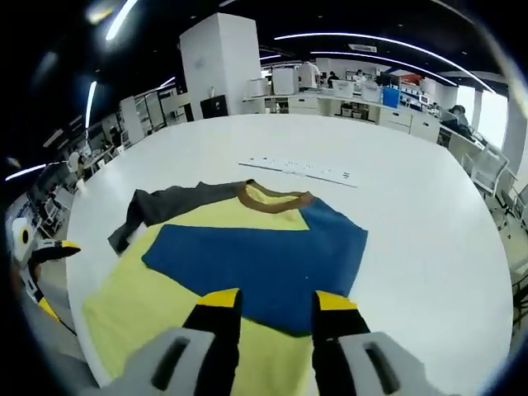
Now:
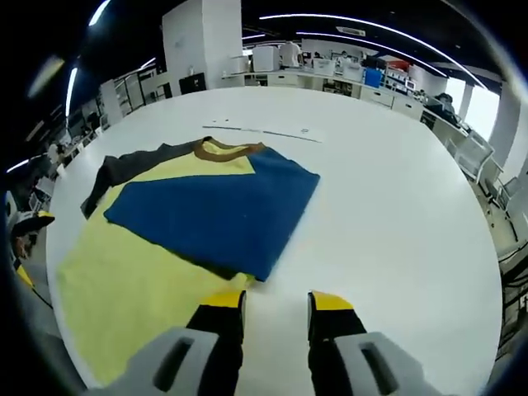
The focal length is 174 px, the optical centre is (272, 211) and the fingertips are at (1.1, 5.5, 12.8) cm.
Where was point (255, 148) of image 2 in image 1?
[304, 198]
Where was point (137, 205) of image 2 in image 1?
[178, 251]
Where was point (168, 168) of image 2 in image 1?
[211, 214]
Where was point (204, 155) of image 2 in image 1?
[250, 203]
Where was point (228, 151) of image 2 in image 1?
[276, 200]
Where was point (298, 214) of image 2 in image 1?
[353, 277]
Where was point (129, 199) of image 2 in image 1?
[168, 243]
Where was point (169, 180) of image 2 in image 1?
[214, 229]
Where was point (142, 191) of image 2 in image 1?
[183, 237]
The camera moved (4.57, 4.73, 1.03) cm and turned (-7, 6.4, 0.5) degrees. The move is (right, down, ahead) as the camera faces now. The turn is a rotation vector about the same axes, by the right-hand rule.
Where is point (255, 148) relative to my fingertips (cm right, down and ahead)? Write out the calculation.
Match in image 1: (304, 198)
Lens distortion: too large to triangulate
Depth by eye ≈ 26.8 cm
Right of the camera ≈ -2.9 cm
Down from the camera ≈ -10.3 cm
From the fingertips = (right, down, depth) - fingertips = (-2.9, -10.3, 26.8) - (1.1, 5.5, 12.8) = (-4.0, -15.8, 14.0) cm
Would closing now pinch that exact spot? no
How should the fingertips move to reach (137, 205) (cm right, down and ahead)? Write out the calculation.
Match in image 1: (178, 251)
Lens distortion: too large to triangulate
Depth by eye ≈ 19.6 cm
Right of the camera ≈ -19.6 cm
Down from the camera ≈ -0.9 cm
From the fingertips = (right, down, depth) - fingertips = (-19.6, -0.9, 19.6) - (1.1, 5.5, 12.8) = (-20.7, -6.4, 6.8) cm
Would closing now pinch that exact spot? no
